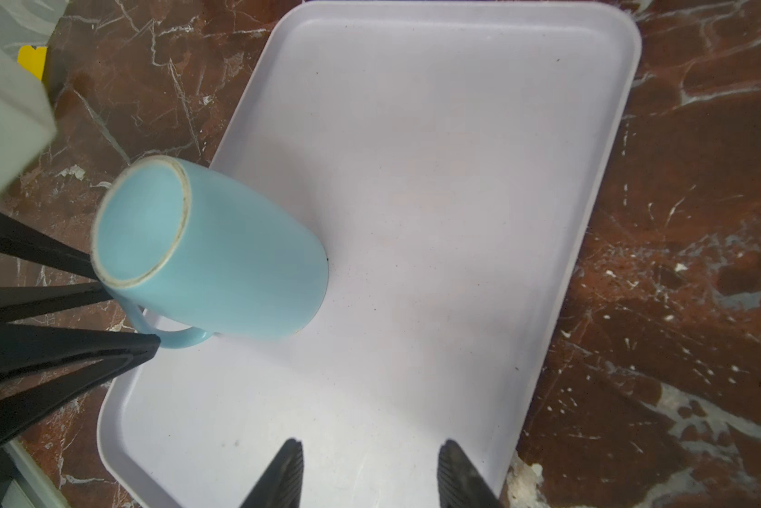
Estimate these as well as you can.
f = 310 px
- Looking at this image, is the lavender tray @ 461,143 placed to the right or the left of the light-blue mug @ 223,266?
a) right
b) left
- a
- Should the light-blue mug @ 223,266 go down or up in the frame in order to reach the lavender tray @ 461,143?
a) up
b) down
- a
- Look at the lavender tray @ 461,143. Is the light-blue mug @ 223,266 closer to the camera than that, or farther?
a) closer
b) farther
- a
